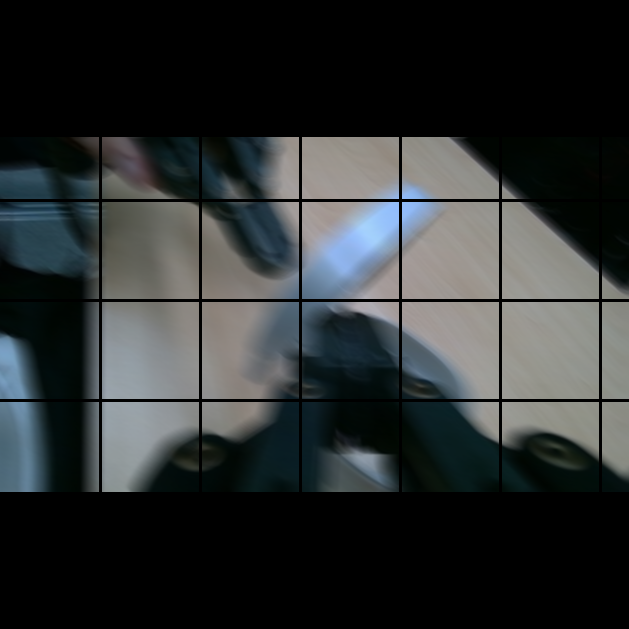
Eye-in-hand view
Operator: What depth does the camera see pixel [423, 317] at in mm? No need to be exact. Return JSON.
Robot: {"value_mm": 322}
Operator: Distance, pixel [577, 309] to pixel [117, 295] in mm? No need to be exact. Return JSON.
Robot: {"value_mm": 489}
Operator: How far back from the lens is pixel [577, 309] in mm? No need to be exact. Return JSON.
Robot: {"value_mm": 380}
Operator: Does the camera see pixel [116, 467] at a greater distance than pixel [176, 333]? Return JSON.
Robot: {"value": false}
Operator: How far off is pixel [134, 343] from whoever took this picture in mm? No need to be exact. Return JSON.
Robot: {"value_mm": 243}
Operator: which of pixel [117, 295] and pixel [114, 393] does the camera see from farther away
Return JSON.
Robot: {"value": "pixel [117, 295]"}
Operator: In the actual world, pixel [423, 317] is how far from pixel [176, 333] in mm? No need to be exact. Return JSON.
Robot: {"value_mm": 229}
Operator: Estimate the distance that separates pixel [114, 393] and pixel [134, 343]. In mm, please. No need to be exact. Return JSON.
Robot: {"value_mm": 40}
